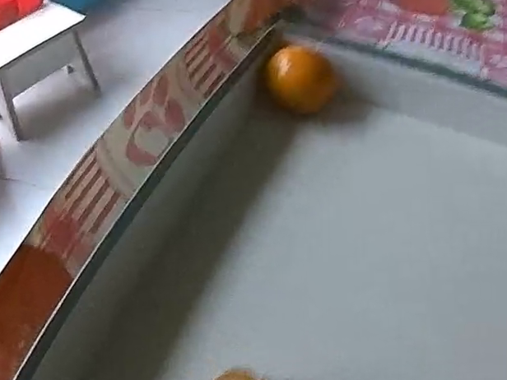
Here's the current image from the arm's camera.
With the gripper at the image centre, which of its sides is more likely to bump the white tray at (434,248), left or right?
Right.
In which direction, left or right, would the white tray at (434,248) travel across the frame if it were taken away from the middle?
Right.
